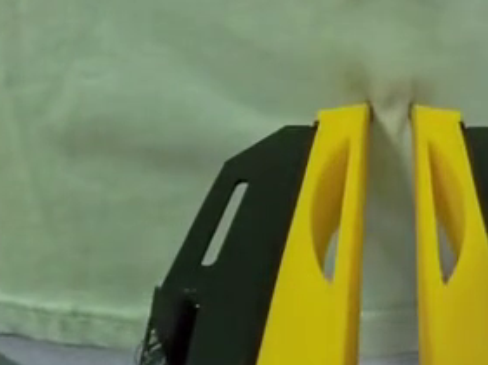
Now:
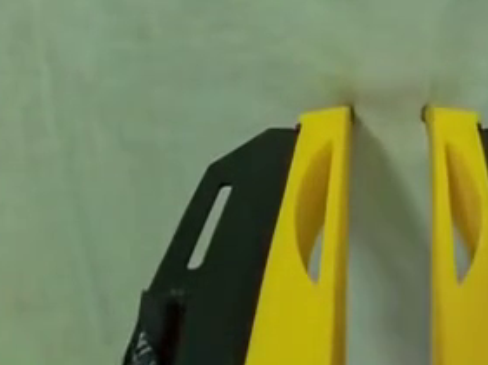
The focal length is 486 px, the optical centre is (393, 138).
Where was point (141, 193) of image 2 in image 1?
out of view
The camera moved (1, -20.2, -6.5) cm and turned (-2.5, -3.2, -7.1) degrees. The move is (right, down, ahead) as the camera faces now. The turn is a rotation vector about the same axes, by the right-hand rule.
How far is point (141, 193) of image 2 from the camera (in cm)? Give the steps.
Match in image 1: out of view, so can't triangulate
Depth by eye ≈ 24.7 cm
